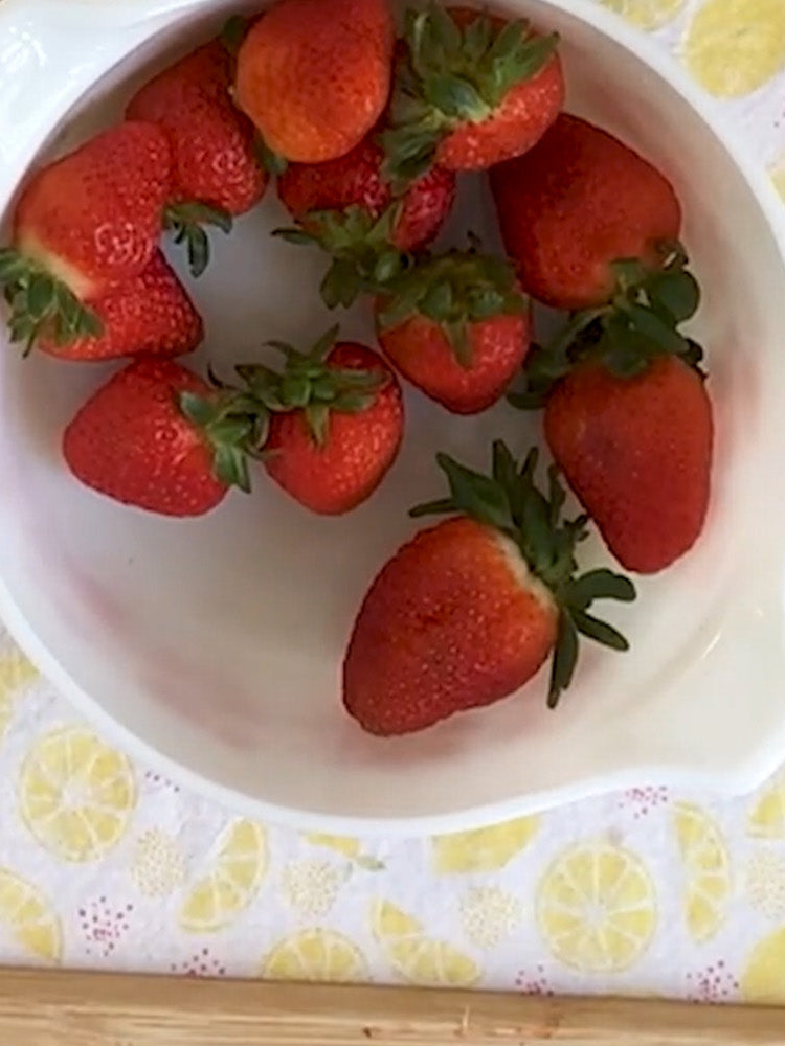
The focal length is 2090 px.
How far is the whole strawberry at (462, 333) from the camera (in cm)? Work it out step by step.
Opposite edges: (462, 249), (463, 416)
Physical size ≈ 5.1 cm
Apparent size = √((463 - 462)² + (416 - 249)²) = 167 px
Depth = focal length · physical size / apparent size = 2090 · 5.1 / 167 = 63.8 cm
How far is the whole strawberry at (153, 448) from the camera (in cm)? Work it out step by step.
Opposite edges: (78, 408), (249, 489)
Physical size ≈ 5.9 cm
Apparent size = √((249 - 78)² + (489 - 408)²) = 189 px
Depth = focal length · physical size / apparent size = 2090 · 5.9 / 189 = 65.2 cm
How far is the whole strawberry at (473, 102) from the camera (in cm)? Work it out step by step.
Opposite edges: (391, 92), (564, 91)
Physical size ≈ 5.1 cm
Apparent size = √((564 - 391)² + (92 - 91)²) = 173 px
Depth = focal length · physical size / apparent size = 2090 · 5.1 / 173 = 61.6 cm
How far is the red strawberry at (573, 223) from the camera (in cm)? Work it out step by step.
Opposite edges: (517, 275), (662, 172)
Physical size ≈ 5.4 cm
Apparent size = √((662 - 517)² + (275 - 172)²) = 178 px
Depth = focal length · physical size / apparent size = 2090 · 5.4 / 178 = 63.4 cm
